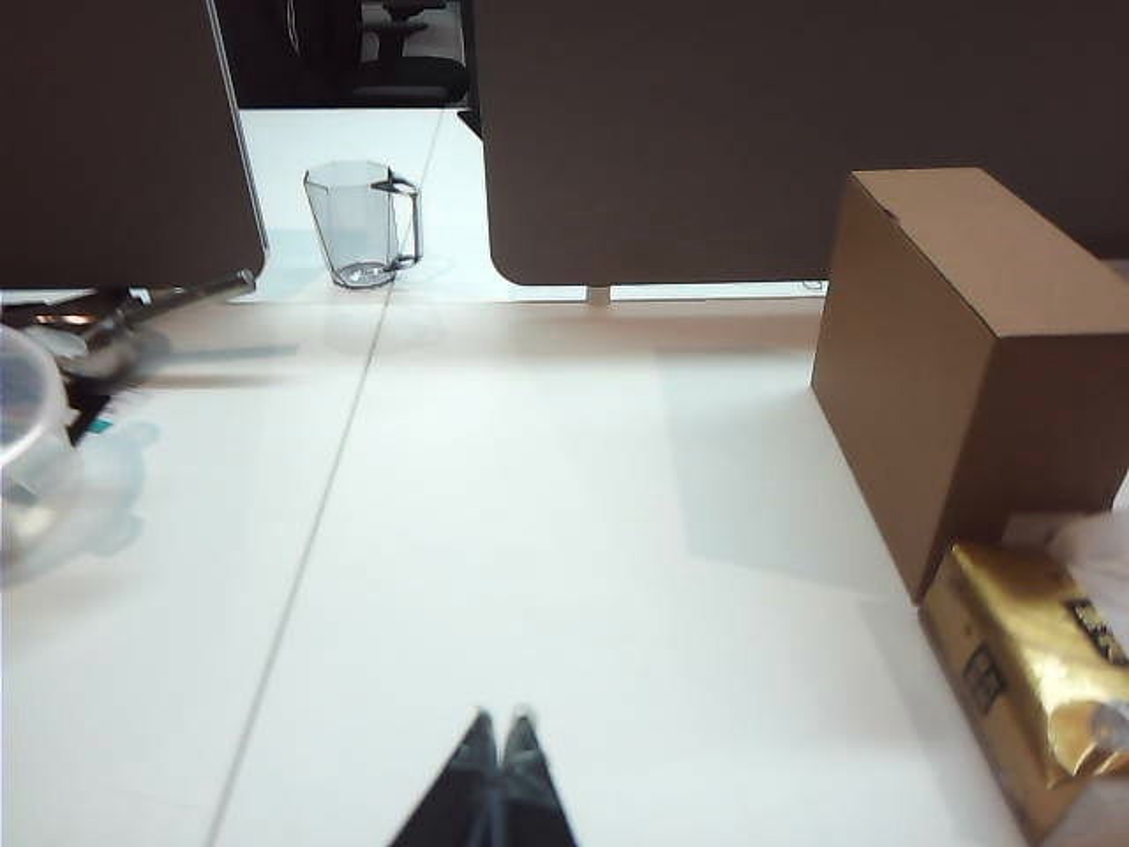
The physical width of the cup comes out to 99 millimeters.
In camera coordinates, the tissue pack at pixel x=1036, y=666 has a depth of 357 millimeters.
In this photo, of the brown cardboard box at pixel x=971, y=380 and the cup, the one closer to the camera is the brown cardboard box.
